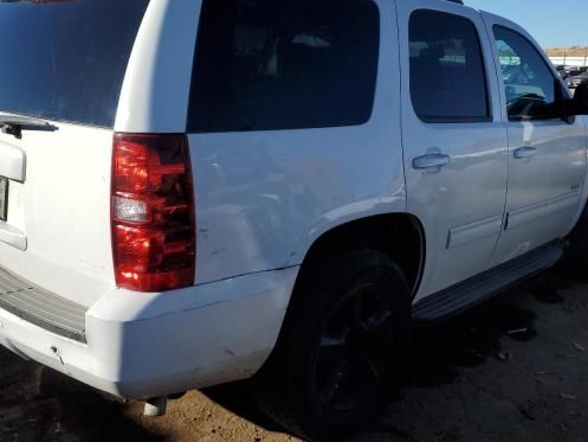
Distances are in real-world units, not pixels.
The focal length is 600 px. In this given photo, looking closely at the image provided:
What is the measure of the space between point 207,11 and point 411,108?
1.16m

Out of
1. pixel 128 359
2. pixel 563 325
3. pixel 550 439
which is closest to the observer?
pixel 128 359

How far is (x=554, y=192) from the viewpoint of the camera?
410cm

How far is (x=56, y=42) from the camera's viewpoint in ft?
7.36

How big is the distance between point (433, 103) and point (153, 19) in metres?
1.58

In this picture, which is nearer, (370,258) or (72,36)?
(72,36)

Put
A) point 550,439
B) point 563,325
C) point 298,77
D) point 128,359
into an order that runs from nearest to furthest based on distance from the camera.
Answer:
point 128,359 < point 298,77 < point 550,439 < point 563,325

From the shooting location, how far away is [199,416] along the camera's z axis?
9.64ft

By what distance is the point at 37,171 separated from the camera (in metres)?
2.11

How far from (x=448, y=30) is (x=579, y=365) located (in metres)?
2.13

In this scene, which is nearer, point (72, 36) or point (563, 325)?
point (72, 36)

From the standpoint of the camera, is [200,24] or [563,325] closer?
[200,24]

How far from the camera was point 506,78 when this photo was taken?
3.64 meters

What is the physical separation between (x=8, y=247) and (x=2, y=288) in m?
0.17

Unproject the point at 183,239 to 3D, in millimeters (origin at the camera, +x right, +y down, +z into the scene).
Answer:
(-356, 61, 1938)

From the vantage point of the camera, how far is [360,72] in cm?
259

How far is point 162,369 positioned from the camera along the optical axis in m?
1.99

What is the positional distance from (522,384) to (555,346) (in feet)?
2.18

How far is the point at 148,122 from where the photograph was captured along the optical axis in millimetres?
1853

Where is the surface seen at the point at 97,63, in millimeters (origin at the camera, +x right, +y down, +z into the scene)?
(-671, -538, 2028)

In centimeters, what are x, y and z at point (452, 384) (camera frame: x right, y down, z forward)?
(87, 90, 338)

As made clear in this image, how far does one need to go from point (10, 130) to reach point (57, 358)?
2.77 ft

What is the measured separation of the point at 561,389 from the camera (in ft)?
11.2
